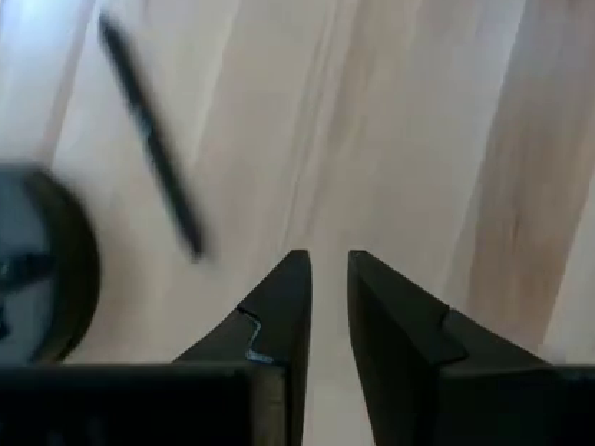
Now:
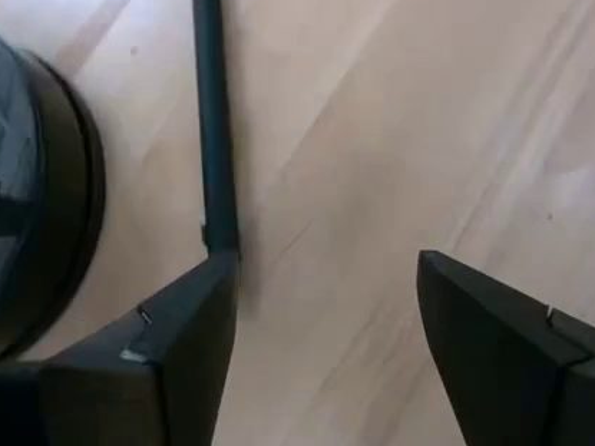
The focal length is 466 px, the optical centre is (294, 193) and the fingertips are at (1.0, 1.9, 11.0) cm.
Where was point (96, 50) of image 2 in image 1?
[59, 144]
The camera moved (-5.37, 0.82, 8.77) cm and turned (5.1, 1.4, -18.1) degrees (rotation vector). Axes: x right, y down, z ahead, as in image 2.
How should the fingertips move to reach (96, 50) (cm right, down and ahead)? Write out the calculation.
In image 1: (59, 144)
Lens distortion: small
Corrected for the turn = (59, 144) rotated by (-5.1, -1.4, 18.1) degrees = (68, 112)
Parallax in y = 112 − 50 = 62 px
Pixels from centre = 112 − 193 = -81 px
Depth = (focal length × move down − pixels from centre × move ahead) ÷ parallax = (466 × 0.82 − (-81) × 8.77) ÷ 62 = (382.12 − (-710.37)) ÷ 62 = 1092.49 ÷ 62 = 17.6 cm
Right of the camera = (x − centre x) × depth ÷ focal length = (96 − 294) × 17.6 ÷ 466 = -7.5 cm
Down from the camera = (y − centre y) × depth ÷ focal length = (50 − 193) × 17.6 ÷ 466 = -5.4 cm
Offset = (right, down, depth) − fingertips = (-7.5, -5.4, 17.6) − (1.0, 1.9, 11.0) = (-8.5, -7.3, 6.6) cm
If I closed now, would that point be between the fingertips? no
